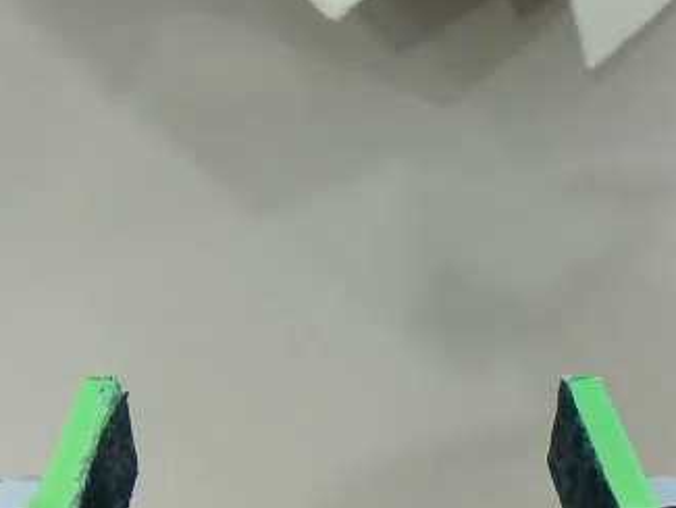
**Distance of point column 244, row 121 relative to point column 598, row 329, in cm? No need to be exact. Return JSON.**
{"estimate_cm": 26}

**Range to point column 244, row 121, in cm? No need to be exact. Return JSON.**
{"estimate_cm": 44}

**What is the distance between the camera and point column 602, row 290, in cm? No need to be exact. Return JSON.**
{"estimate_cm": 46}

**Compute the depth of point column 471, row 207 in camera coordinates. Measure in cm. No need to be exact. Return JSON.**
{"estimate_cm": 46}

